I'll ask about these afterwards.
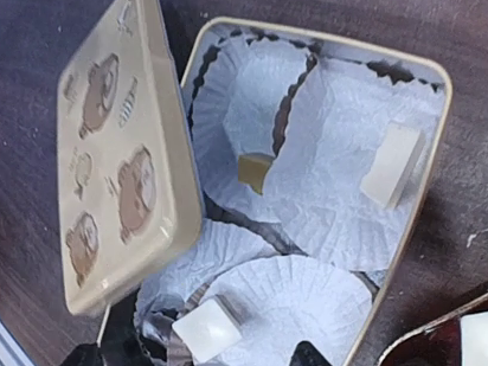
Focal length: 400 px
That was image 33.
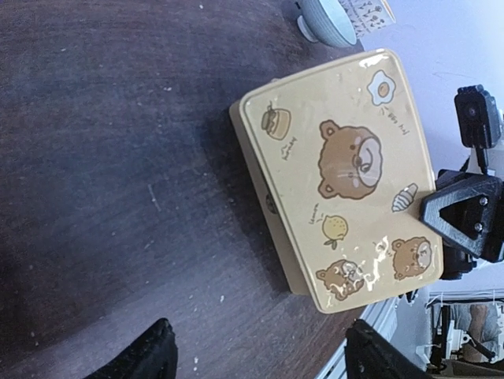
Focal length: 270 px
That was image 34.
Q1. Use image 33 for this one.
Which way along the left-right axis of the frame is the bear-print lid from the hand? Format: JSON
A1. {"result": "left"}

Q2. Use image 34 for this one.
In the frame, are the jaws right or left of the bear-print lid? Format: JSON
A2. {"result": "left"}

